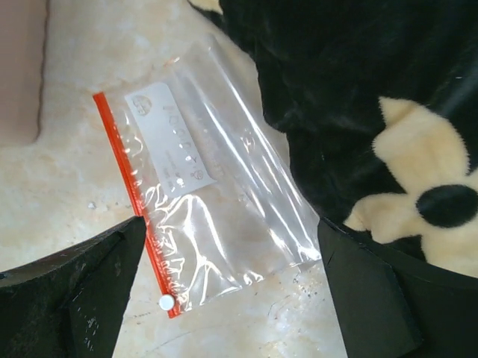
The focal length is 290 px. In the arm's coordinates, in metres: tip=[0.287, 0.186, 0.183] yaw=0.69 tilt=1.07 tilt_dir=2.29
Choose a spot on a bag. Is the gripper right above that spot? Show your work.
Bag: pixel (229, 220)
Spot straight below the gripper: (242, 231)
Offset right in the image ≈ -0.013 m
Offset up in the image ≈ 0.011 m
Image right, in the arm's axes = (cos(yaw), sin(yaw)) = (cos(0.69), sin(0.69)) = (0.771, 0.637)
Image up, in the arm's axes = (-sin(yaw), cos(yaw)) = (-0.637, 0.771)
Move = offset right × image right + offset up × image up = -0.013 × (0.771, 0.637) + 0.011 × (-0.637, 0.771) = (-0.017, 0.000) m
New position = tip + move = (0.287, 0.186) + (-0.017, 0.000) = (0.270, 0.186) m
Distance to move = √((-0.017)² + 0.000²) = 0.017 m
Lined up (within 0.02 m)? 0.017 < 0.02, so yes
